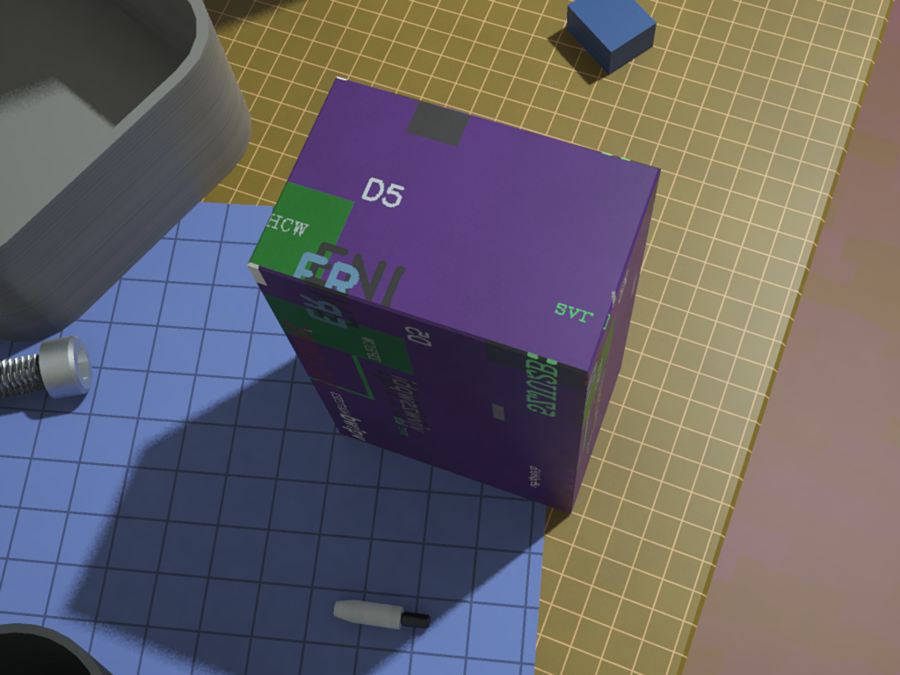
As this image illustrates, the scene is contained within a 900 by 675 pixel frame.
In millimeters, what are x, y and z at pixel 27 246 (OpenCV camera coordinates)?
(-163, -35, 438)

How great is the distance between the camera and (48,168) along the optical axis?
0.52m

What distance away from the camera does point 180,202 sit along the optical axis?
1.645ft

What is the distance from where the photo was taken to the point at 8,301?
457 millimetres

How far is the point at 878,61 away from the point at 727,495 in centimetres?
104.0

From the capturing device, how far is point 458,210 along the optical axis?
0.32 m

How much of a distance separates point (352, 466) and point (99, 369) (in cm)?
11.9

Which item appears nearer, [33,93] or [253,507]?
[253,507]

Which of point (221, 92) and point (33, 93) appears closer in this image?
point (221, 92)

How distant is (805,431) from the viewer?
1.18m

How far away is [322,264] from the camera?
31.4cm

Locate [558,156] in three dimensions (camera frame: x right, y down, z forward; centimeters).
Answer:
(3.1, -5.1, 32.1)

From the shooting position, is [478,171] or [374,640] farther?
[374,640]

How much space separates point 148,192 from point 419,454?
0.16 metres

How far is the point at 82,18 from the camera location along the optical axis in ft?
1.81

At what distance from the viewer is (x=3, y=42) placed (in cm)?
54.9

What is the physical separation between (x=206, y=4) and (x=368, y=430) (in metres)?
0.24
